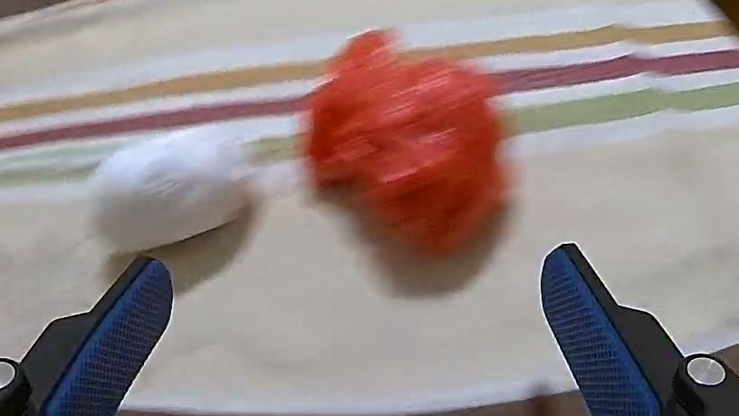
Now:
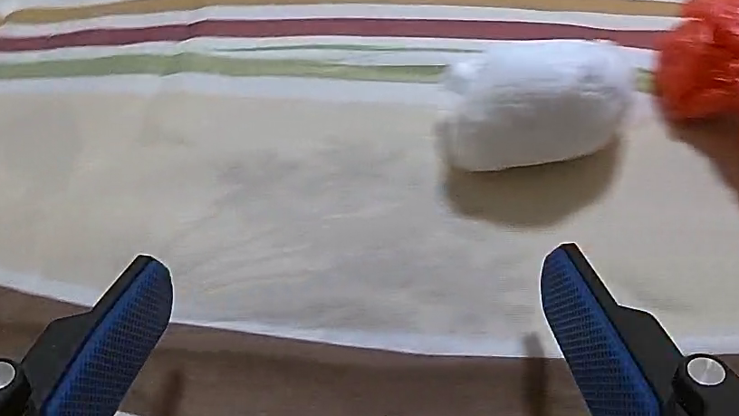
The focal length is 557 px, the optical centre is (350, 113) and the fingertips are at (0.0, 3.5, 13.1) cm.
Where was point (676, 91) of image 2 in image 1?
[311, 156]
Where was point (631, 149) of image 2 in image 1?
[268, 216]
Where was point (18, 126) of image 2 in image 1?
out of view
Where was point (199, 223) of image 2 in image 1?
out of view
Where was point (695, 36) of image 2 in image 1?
[318, 102]
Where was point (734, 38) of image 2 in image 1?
[350, 97]
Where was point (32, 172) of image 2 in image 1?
out of view
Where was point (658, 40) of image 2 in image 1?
[310, 103]
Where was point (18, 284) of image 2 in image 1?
out of view
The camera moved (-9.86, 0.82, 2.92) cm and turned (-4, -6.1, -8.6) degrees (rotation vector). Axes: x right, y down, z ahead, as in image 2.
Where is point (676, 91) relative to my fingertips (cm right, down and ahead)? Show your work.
Match in image 1: (311, 156)
Lens distortion: too large to triangulate
Estimated depth ≈ 15.6 cm
Right of the camera ≈ 10.4 cm
Down from the camera ≈ -0.7 cm
Offset = (right, down, depth) - fingertips = (10.4, -0.7, 15.6) - (0.0, 3.5, 13.1) = (10.4, -4.2, 2.5) cm
Is that point where the fingertips would close? no
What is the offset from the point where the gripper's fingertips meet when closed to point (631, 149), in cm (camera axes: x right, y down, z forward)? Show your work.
Match in image 1: (268, 216)
Lens distortion: too large to triangulate
Estimated depth ≈ 15.6 cm
Right of the camera ≈ 8.7 cm
Down from the camera ≈ 1.1 cm
Offset = (right, down, depth) - fingertips = (8.7, 1.1, 15.6) - (0.0, 3.5, 13.1) = (8.7, -2.4, 2.5) cm
Is that point where the fingertips would close? no
